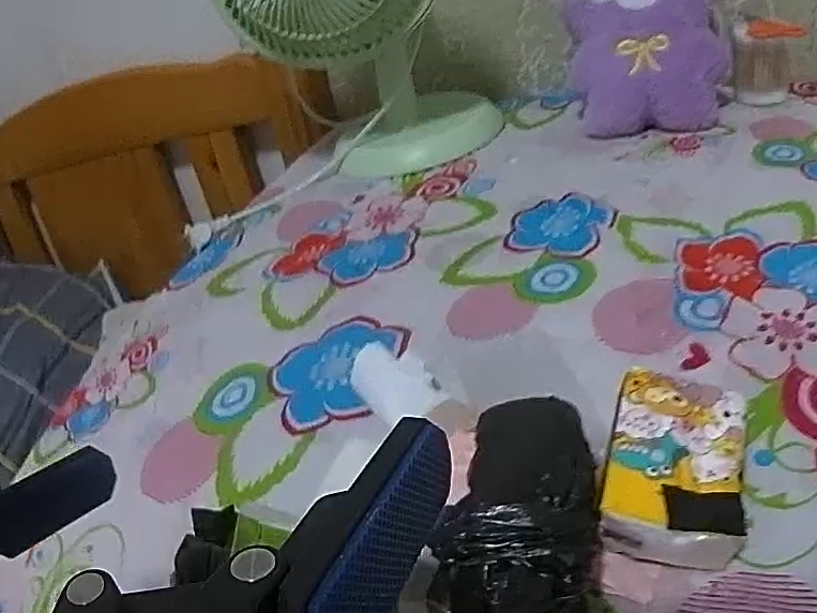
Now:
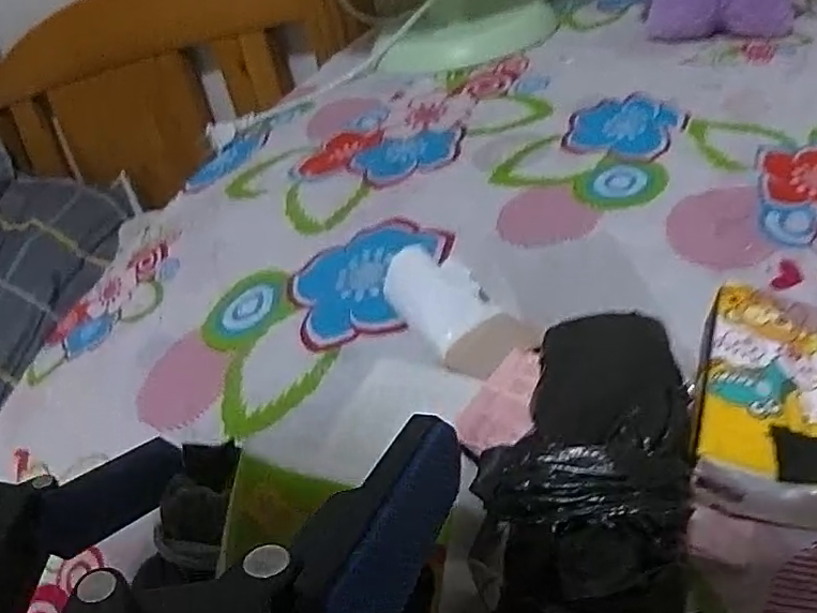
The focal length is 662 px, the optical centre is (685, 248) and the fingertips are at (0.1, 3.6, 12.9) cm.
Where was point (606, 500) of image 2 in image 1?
[525, 545]
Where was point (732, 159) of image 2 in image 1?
[654, 252]
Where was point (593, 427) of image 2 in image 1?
[515, 489]
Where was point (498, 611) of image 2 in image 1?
out of view
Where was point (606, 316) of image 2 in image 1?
[529, 400]
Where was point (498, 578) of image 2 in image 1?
out of view
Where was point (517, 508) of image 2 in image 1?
[456, 553]
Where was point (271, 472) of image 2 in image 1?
[264, 530]
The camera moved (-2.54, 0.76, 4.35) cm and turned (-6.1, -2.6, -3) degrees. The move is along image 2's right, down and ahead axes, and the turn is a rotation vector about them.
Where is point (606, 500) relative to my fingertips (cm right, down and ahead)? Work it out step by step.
Match in image 1: (525, 545)
Lens distortion: too large to triangulate
Estimated depth ≈ 15.0 cm
Right of the camera ≈ -1.9 cm
Down from the camera ≈ 6.0 cm
From the fingertips = (right, down, depth) - fingertips = (-1.9, 6.0, 15.0) - (0.1, 3.6, 12.9) = (-2.0, 2.4, 2.1) cm
Between the fingers? no
